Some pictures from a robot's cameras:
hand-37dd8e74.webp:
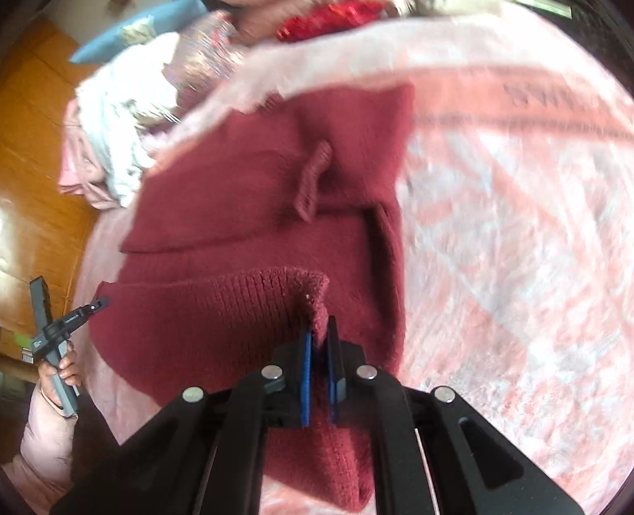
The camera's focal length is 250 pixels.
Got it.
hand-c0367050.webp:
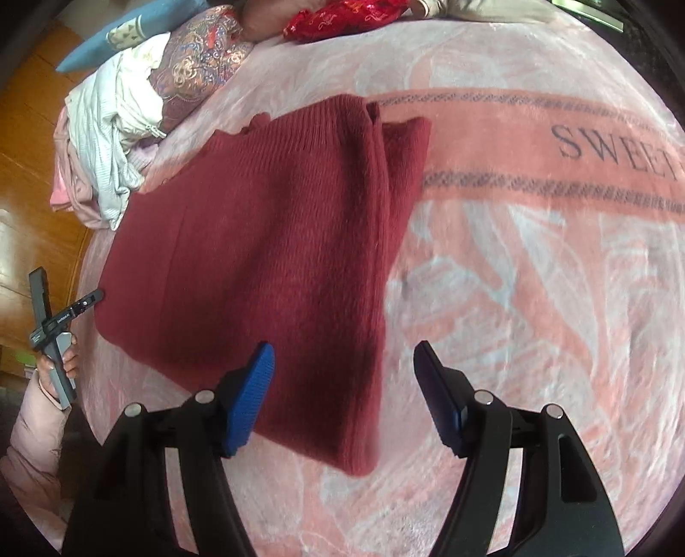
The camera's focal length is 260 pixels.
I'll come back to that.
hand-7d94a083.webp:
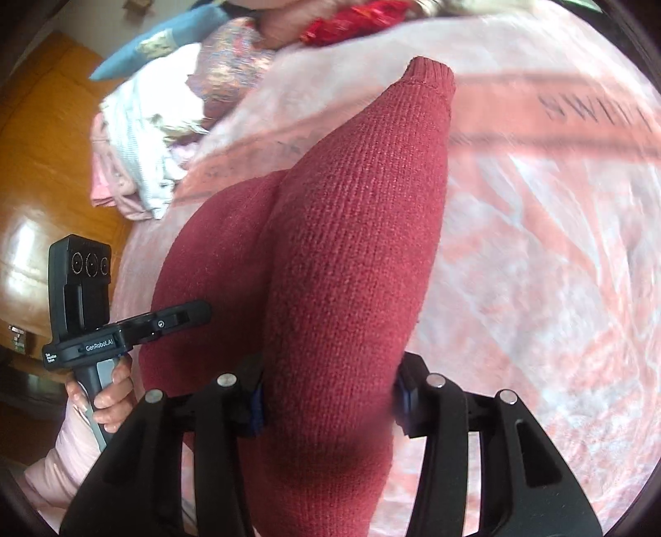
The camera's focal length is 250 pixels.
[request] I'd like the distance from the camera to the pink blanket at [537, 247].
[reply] approximately 0.136 meters
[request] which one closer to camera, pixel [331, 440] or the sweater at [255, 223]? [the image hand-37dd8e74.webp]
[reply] pixel [331, 440]
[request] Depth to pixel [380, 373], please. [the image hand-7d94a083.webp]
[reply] approximately 0.076 meters
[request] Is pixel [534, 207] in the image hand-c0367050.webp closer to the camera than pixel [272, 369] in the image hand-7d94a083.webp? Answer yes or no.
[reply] no
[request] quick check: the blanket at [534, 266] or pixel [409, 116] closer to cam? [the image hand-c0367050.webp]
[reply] the blanket at [534, 266]
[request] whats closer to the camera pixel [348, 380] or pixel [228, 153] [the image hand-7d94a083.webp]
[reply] pixel [348, 380]
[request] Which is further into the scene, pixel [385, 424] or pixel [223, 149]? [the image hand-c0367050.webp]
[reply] pixel [223, 149]
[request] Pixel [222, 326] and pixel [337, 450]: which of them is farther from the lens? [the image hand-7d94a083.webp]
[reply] pixel [222, 326]
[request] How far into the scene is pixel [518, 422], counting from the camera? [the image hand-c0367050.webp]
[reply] approximately 0.065 meters
